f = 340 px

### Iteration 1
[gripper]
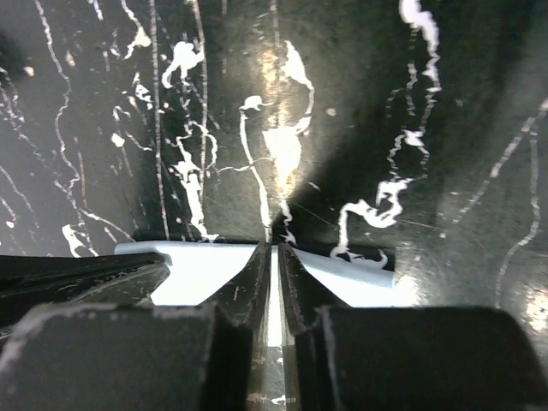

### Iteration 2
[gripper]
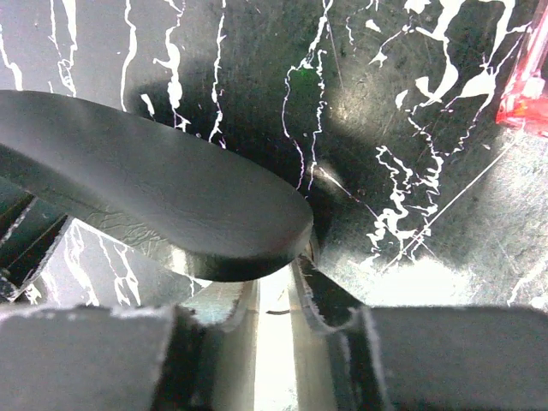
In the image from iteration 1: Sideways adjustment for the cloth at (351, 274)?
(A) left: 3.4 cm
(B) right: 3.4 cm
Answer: B
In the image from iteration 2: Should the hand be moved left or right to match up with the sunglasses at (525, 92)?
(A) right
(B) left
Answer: A
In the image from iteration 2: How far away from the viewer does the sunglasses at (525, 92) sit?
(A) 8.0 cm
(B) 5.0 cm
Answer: A
